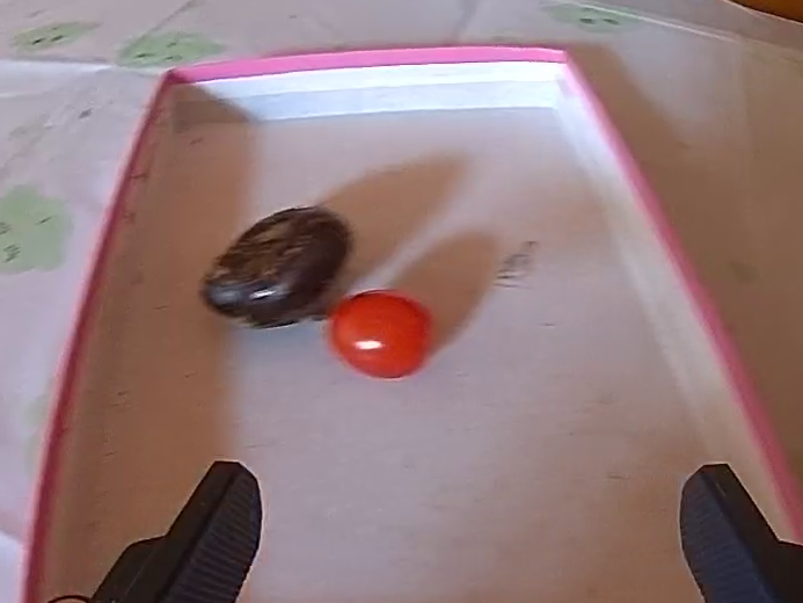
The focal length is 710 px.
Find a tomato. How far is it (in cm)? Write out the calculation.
Location: (379, 334)
Endpoints: (326, 335), (432, 335)
Apparent span = 432 - 326 = 106 px
Actual span ≈ 3.2 cm
Distance from the camera = focal length · actual span / apparent span = 710 · 3.2 / 106 = 21.4 cm
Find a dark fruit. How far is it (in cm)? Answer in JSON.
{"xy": [278, 267], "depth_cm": 20.9}
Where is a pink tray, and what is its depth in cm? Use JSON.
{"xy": [552, 399], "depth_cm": 21.8}
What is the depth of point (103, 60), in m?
0.363
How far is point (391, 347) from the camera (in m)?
0.206
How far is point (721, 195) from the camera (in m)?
0.310
